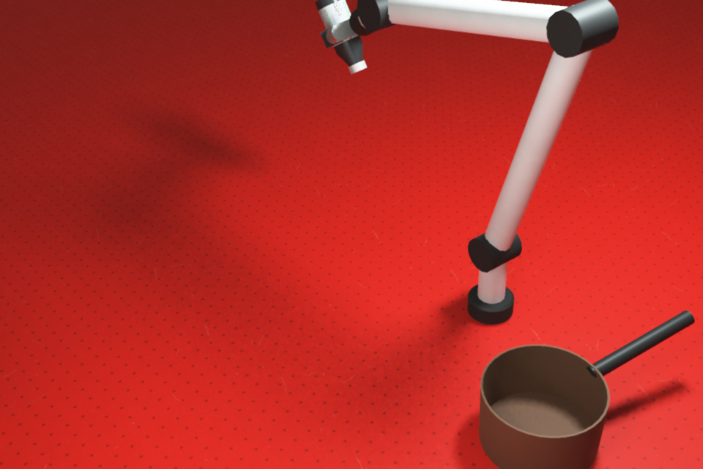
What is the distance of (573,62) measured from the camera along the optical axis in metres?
1.036

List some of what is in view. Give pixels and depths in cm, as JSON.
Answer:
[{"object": "pot", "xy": [553, 401], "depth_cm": 124.4}]

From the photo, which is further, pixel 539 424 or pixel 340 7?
pixel 340 7

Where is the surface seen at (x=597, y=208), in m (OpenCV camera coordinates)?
(0.473, -0.050, 1.641)

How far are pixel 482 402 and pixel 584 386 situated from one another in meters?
0.165

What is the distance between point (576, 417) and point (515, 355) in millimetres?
125

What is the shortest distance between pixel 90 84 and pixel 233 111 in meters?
0.421

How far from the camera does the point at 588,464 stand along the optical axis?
1.143m

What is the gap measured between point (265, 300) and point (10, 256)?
1.671 ft

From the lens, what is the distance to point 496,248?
1305mm

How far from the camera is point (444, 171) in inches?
69.62

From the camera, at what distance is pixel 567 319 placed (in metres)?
1.392

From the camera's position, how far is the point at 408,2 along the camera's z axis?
1.181 metres

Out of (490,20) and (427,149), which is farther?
(427,149)

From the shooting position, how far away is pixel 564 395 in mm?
1242

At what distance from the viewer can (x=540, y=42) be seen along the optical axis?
2.267m

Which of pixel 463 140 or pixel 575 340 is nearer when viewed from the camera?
pixel 575 340

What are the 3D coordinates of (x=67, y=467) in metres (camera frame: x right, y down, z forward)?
(-0.395, 0.324, 1.187)
